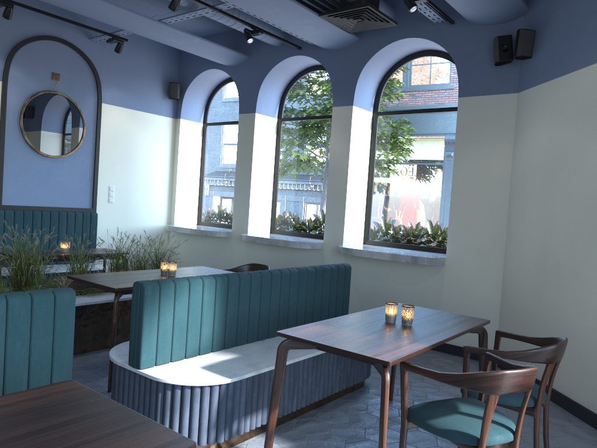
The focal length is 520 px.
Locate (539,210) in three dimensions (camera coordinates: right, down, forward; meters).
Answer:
(2.13, -0.12, 4.56)

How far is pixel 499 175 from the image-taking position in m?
5.14

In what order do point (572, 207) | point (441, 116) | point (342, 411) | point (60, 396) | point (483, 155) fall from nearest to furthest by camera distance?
point (60, 396) → point (342, 411) → point (572, 207) → point (483, 155) → point (441, 116)

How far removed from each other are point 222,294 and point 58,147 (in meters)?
4.52

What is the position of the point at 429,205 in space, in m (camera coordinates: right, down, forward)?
(1.55, -0.22, 6.12)

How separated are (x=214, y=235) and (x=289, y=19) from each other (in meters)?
3.17

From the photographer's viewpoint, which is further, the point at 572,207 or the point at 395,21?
the point at 395,21

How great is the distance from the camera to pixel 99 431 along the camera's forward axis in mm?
1505

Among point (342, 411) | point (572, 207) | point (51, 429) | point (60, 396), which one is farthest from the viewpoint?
point (572, 207)

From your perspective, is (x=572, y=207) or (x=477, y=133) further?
(x=477, y=133)

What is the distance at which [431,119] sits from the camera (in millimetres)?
6110

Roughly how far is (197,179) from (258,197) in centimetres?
165

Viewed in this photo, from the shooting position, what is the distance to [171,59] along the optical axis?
26.5 feet

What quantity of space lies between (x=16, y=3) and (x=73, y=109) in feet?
4.84

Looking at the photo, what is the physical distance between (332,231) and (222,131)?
2975mm

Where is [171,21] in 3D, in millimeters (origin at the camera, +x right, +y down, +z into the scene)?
(-1480, -2365, 6034)

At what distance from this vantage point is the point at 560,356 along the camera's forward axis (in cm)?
288

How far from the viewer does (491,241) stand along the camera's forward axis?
5.17 metres

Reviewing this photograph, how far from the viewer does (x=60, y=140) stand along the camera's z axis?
6778mm

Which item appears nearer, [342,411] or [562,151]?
[342,411]

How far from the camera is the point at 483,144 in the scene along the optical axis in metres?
5.24

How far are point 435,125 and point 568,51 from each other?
1.91 metres

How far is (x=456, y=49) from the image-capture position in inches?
213
